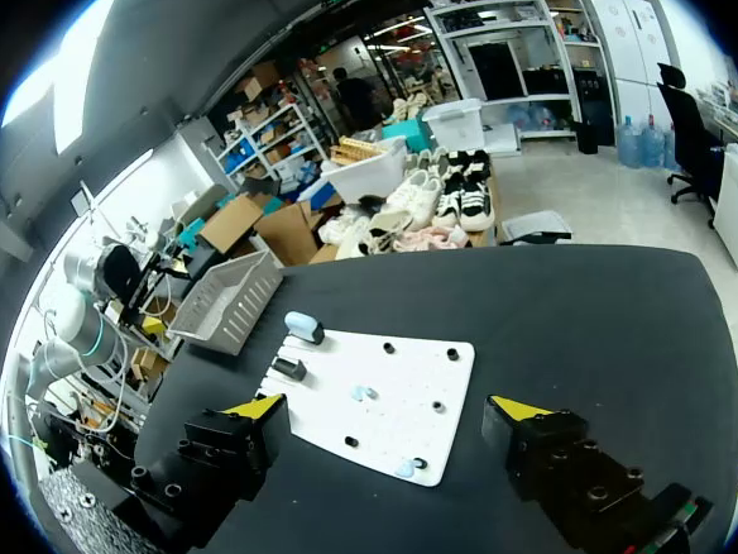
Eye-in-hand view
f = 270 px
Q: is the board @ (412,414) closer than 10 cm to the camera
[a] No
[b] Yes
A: [a]
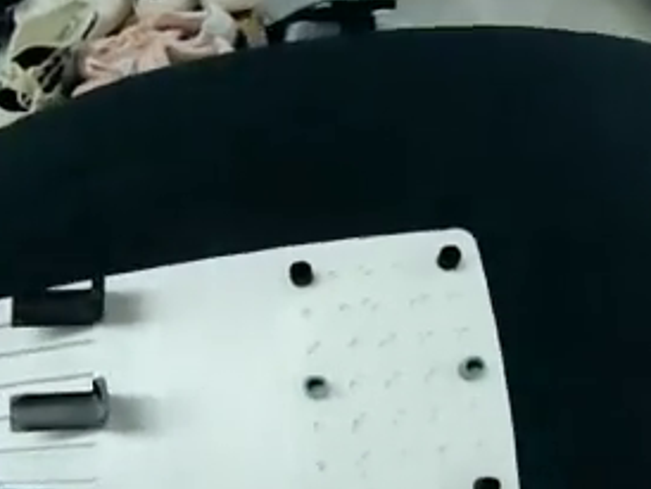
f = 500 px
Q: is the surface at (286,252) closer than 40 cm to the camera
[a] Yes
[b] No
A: [a]
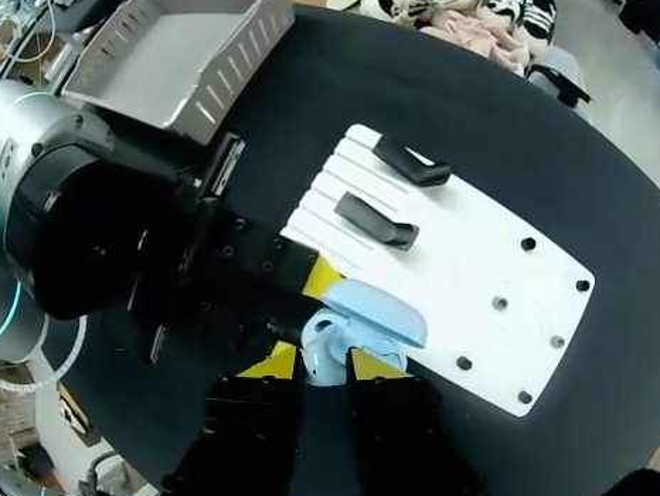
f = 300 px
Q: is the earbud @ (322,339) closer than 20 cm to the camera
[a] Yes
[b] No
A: [a]
